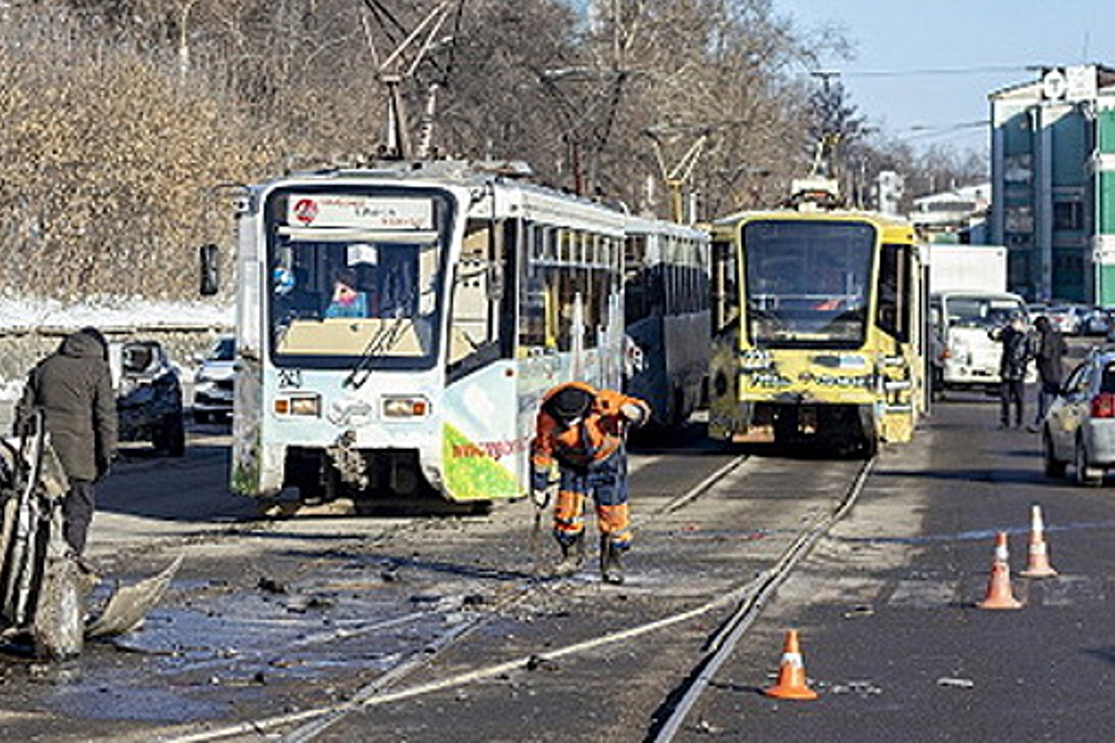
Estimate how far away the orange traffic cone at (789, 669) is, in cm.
1322.7
